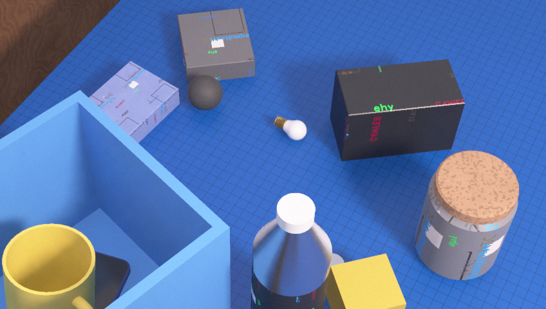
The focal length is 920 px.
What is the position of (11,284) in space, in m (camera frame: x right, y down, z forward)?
(-0.215, 0.107, 0.757)

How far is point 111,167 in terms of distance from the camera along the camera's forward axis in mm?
847

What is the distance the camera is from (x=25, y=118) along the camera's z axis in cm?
102.3

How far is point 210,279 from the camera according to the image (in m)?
0.78

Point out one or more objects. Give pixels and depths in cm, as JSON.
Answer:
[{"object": "ball", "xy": [205, 92], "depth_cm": 100.8}, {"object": "jar", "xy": [466, 214], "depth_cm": 82.7}, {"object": "bulb", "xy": [291, 127], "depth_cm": 100.1}, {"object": "box", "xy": [395, 109], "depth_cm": 94.4}]

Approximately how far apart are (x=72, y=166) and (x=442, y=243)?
0.36m

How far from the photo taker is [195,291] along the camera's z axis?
30.29 inches

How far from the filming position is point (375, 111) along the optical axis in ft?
3.09

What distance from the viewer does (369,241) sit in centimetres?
93.8

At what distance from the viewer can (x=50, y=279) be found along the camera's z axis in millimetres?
854

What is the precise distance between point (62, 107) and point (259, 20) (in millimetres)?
379

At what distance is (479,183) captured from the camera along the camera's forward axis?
0.85m

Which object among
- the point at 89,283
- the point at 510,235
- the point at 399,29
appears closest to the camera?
the point at 89,283

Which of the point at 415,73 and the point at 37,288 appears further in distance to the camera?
the point at 415,73

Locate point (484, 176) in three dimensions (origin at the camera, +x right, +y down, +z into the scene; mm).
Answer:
(196, 20, 852)

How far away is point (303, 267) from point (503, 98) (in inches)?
16.99

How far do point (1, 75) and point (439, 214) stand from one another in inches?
27.06

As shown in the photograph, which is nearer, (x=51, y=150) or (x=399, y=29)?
(x=51, y=150)
